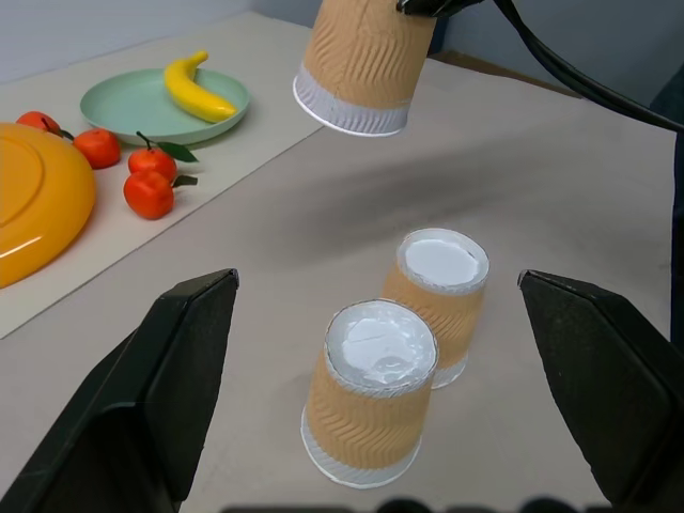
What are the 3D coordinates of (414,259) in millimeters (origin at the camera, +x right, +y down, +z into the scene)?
(40, 0, 236)

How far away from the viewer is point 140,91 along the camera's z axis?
538mm

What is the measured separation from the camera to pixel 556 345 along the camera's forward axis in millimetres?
84

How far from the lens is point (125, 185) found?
35.5cm

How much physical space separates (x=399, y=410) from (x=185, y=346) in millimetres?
137

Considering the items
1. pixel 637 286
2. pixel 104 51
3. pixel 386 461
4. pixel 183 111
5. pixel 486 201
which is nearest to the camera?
pixel 386 461

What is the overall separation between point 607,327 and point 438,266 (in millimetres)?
163

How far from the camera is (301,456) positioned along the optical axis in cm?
23.2

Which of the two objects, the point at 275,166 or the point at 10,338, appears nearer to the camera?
the point at 10,338

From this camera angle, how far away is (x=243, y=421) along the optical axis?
0.804 feet

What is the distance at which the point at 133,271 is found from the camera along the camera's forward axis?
327mm

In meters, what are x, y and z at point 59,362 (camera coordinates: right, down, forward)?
(-0.181, 0.067, 0.266)

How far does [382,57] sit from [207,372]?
0.688ft

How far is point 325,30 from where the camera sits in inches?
9.42

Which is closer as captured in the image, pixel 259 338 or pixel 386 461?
pixel 386 461

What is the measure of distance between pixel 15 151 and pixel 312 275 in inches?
10.94

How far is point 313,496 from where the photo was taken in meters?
0.217

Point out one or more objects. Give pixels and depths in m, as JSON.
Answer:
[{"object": "banana", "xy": [196, 89], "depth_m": 0.494}]
